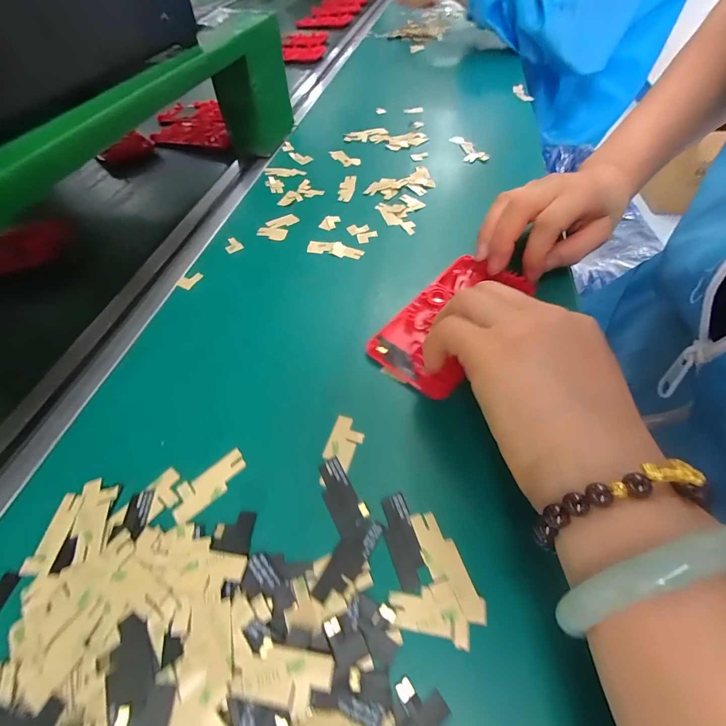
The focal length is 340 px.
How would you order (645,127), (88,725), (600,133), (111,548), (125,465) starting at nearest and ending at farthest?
1. (88,725)
2. (111,548)
3. (125,465)
4. (645,127)
5. (600,133)

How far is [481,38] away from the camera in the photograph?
0.65 meters

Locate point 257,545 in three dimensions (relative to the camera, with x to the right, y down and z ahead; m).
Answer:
(-0.049, 0.086, 0.161)

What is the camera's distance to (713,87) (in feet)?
0.89

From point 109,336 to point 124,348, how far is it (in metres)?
0.02

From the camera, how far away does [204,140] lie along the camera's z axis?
410 mm

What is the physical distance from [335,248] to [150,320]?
153 millimetres

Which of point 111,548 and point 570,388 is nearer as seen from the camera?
point 570,388

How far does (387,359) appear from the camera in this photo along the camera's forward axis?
0.724ft

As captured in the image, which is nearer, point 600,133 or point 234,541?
point 234,541

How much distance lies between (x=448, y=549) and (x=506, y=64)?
2.592 feet

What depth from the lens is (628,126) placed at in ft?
0.93

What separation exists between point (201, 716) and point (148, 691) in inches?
0.84

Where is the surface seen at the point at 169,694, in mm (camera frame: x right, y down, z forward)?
(-70, 119, 124)

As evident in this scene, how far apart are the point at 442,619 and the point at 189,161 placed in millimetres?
501

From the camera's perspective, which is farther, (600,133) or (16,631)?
(600,133)

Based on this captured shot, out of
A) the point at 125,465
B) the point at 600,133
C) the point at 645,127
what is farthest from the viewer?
the point at 600,133

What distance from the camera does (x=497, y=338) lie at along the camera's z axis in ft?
0.49

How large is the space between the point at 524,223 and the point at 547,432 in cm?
17.2

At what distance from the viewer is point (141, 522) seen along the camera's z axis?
16.5 centimetres

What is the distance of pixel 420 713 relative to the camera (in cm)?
12.7

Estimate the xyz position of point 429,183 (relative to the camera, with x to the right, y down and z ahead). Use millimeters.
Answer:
(69, -188, 360)

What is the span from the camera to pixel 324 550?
0.525 feet
